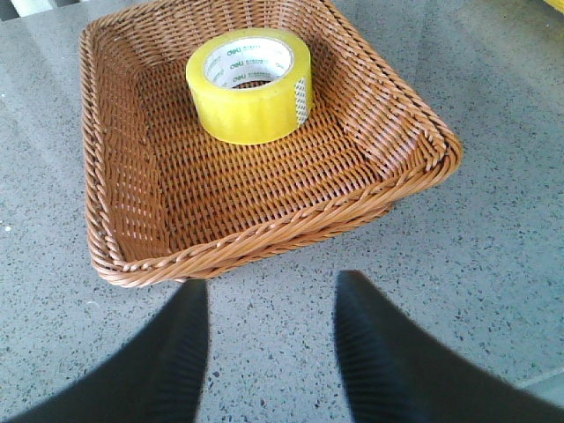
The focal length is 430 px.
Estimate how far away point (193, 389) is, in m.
0.091
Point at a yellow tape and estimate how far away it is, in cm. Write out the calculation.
Location: (257, 115)
Endpoints: (190, 90), (310, 82)
Size in the image = √((310 − 190)² + (90 − 82)²) = 120 px
Physical size ≈ 10.2 cm
Depth = focal length × physical size / size in the image = 430 × 10.2 / 120 = 36.5 cm
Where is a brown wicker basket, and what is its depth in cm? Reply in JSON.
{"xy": [185, 204], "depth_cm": 34.8}
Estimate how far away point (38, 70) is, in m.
0.530
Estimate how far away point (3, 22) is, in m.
0.630
